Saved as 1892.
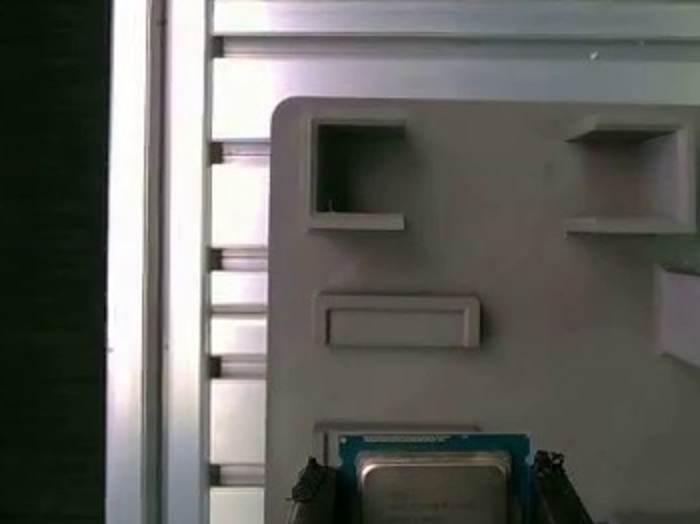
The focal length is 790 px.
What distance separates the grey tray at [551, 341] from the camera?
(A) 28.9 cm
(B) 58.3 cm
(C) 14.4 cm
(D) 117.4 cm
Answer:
A
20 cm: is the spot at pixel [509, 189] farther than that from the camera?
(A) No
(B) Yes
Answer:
B
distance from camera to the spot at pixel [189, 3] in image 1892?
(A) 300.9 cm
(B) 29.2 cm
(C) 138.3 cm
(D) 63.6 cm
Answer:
B
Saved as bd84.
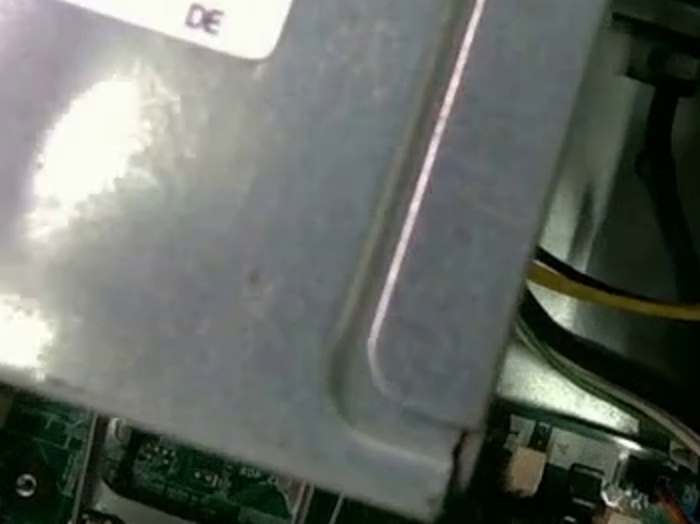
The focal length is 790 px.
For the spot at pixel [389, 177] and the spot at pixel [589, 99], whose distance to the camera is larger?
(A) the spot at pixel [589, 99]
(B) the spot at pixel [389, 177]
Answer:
A
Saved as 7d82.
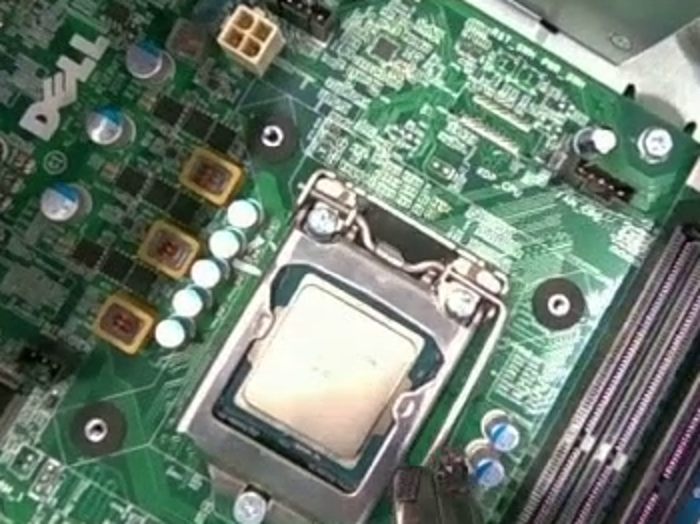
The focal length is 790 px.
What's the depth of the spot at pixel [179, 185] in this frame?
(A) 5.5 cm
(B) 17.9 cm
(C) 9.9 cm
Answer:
B
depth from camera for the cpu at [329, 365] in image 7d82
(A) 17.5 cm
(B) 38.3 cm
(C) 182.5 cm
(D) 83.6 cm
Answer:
A
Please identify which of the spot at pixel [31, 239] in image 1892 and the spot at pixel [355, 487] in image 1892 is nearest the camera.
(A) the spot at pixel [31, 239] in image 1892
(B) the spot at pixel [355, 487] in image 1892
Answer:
B
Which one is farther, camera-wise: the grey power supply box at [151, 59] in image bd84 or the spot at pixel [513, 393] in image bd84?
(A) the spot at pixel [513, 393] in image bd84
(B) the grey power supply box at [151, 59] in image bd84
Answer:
A
